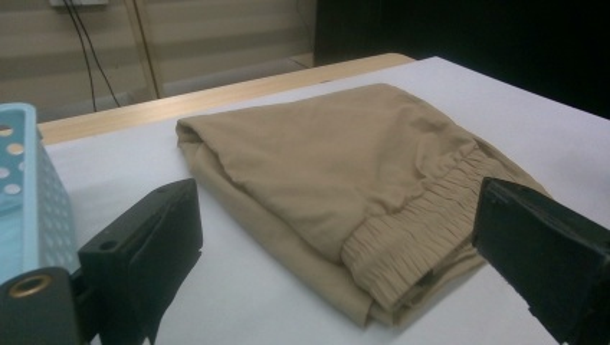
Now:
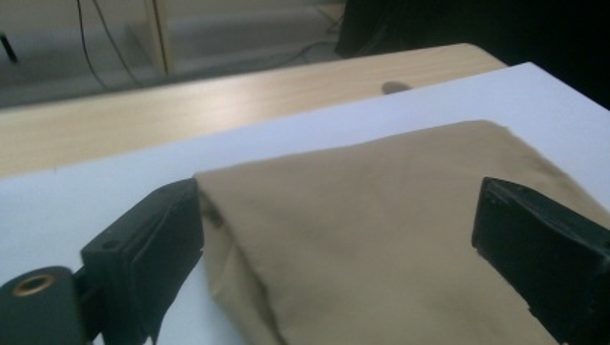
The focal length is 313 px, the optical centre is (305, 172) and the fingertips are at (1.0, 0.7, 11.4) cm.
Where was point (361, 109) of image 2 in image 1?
[299, 92]
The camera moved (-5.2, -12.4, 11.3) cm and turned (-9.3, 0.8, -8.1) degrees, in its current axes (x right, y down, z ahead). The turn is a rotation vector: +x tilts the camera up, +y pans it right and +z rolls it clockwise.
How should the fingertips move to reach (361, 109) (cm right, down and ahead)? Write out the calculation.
Match in image 1: (299, 92)
Lens distortion: small
With the camera's turn undone = (299, 92) rotated by (9.3, -0.8, 8.1) degrees = (310, 35)
Disparity in y = 35 - 109 = -74 px
Pixels from centre = 35 - 172 = -137 px
Depth = (focal length * move down - pixels from centre * move ahead) / disparity = (313 * (-12.4) - (-137) * 11.3) / (-74) = (-3881.2 - (-1548.1)) / (-74) = -2333.1 / (-74) = 31.5 cm
Right of the camera = (x - centre x) * depth / focal length = (361 - 305) * 31.5 / 313 = 5.6 cm
Down from the camera = (y - centre y) * depth / focal length = (109 - 172) * 31.5 / 313 = -6.3 cm
From the fingertips = (right, down, depth) - fingertips = (5.6, -6.3, 31.5) - (1.0, 0.7, 11.4) = (4.6, -7.0, 20.1) cm
Between the fingers? no
